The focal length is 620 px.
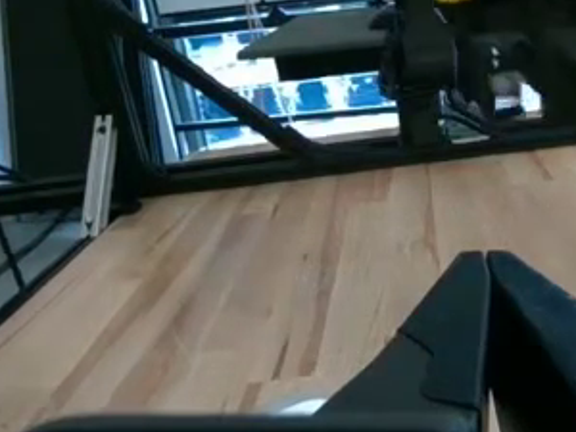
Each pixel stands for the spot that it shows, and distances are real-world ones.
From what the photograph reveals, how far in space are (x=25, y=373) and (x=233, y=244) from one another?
0.206m

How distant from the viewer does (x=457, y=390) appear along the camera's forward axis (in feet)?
0.198

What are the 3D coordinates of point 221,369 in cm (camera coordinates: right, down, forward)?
(-4.0, 10.1, 44.0)

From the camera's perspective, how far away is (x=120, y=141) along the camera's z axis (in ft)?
2.613

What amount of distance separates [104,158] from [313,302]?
37.7 centimetres

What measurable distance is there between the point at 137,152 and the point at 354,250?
352 millimetres

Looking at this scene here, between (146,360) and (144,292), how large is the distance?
0.363 ft

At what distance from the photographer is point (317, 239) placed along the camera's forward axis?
1.991ft

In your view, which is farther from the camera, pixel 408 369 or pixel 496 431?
pixel 496 431

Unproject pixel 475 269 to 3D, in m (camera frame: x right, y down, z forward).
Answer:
(0.029, 0.008, 0.093)

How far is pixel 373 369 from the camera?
0.067 meters

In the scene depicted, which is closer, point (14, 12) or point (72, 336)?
point (72, 336)

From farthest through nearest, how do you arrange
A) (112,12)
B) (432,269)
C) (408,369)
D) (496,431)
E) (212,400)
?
1. (112,12)
2. (432,269)
3. (212,400)
4. (496,431)
5. (408,369)

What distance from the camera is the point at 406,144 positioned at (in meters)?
0.757

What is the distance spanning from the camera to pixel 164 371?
0.454 metres

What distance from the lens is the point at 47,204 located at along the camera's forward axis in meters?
0.857

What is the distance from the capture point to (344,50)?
54.5cm

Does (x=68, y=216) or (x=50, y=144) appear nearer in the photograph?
(x=68, y=216)

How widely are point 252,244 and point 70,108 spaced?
2.575 meters

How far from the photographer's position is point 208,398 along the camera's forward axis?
41.5 cm

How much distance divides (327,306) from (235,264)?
13.1 cm

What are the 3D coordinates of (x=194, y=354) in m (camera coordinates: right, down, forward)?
(-0.061, 0.095, 0.465)

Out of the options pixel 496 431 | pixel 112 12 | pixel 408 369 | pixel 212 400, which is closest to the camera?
pixel 408 369
